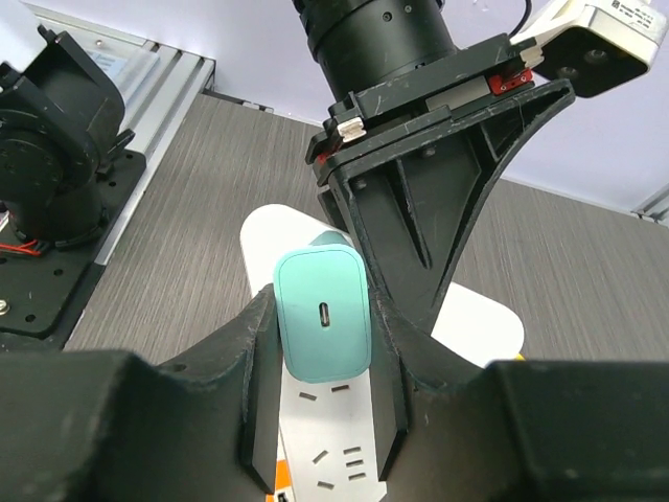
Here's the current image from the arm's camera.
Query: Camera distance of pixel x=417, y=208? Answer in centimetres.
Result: Approx. 16.4 cm.
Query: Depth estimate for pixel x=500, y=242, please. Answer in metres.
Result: Approx. 0.483 m.
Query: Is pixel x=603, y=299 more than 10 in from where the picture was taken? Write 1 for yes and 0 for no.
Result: 1
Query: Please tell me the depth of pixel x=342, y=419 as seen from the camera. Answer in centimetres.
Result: Approx. 17.5 cm.
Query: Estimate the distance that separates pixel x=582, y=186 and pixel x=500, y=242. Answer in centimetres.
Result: Approx. 28.3 cm.
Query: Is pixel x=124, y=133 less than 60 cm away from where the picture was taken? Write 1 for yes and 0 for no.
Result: 1
